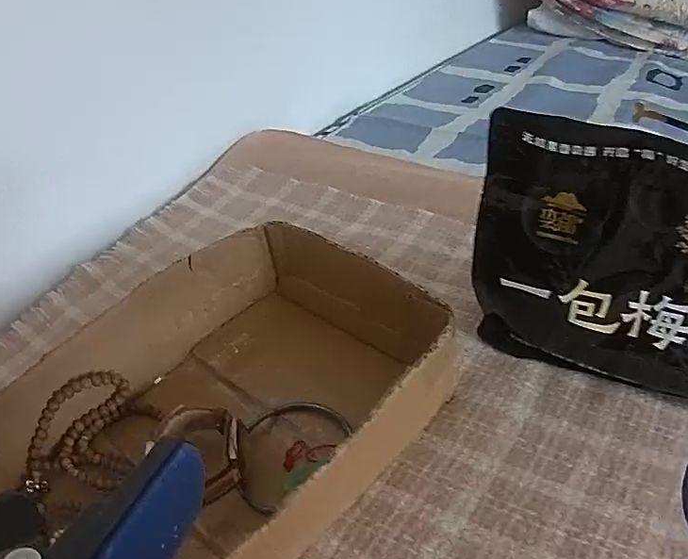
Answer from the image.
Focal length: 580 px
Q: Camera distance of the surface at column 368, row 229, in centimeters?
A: 47.6cm.
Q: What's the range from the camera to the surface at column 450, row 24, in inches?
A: 35.0in.
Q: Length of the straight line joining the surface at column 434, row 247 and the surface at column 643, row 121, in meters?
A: 0.375m.
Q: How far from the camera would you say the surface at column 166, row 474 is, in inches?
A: 3.9in.
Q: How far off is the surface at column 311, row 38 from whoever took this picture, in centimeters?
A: 65.1cm.
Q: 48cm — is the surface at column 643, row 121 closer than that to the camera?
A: No.
